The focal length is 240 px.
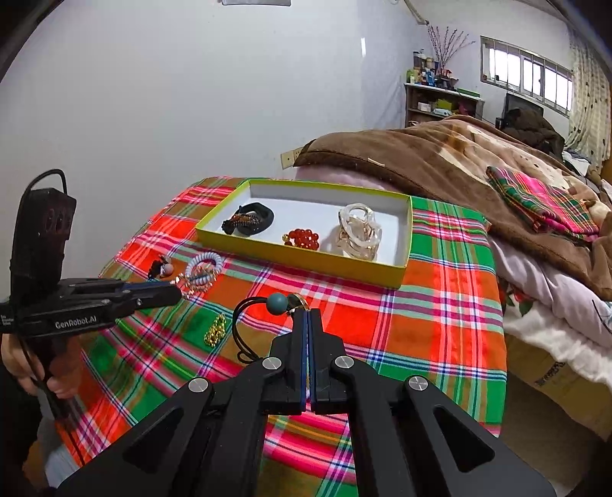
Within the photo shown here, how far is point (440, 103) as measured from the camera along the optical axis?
1548mm

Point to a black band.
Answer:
[249, 222]

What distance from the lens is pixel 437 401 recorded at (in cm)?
5.4

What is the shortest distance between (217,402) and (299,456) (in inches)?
4.88

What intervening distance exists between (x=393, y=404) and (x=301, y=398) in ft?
0.101

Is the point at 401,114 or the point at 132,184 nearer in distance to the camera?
the point at 132,184

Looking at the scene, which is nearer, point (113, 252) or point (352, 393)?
point (352, 393)

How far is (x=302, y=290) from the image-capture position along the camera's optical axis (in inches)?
9.78

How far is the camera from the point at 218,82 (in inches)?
29.32

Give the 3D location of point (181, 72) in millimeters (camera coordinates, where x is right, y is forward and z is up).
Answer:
(-482, 614, 728)

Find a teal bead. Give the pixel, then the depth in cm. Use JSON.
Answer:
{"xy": [276, 303], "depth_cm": 12.7}

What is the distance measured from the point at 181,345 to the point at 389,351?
0.204m

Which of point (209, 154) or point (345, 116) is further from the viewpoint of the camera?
point (345, 116)

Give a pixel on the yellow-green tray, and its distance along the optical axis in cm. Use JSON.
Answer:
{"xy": [302, 252], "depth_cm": 24.9}

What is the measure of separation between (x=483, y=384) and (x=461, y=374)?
0.028 metres

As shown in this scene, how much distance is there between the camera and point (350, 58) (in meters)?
1.104

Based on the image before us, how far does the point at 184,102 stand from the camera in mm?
702

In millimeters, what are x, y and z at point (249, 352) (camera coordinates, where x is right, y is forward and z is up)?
(-50, 200, -87)

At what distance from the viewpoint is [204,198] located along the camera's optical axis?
17.27 inches

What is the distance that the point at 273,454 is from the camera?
131mm
